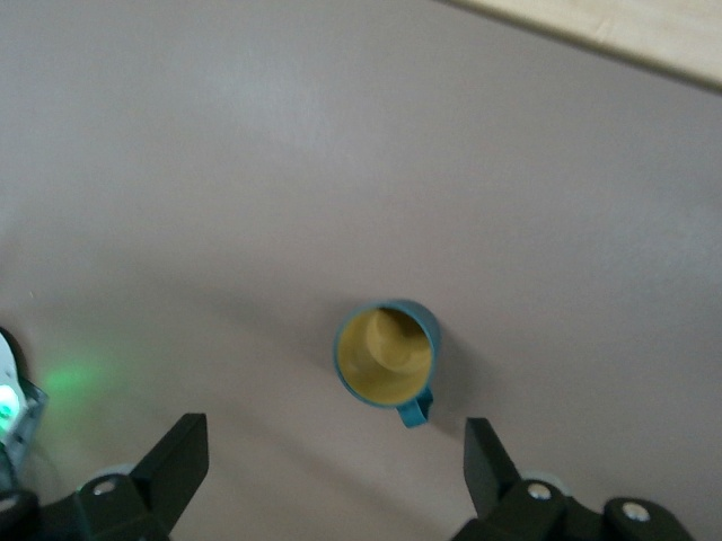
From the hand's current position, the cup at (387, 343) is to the right.
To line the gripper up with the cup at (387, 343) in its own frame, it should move 33mm right and 30mm down.
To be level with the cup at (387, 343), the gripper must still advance 273mm.
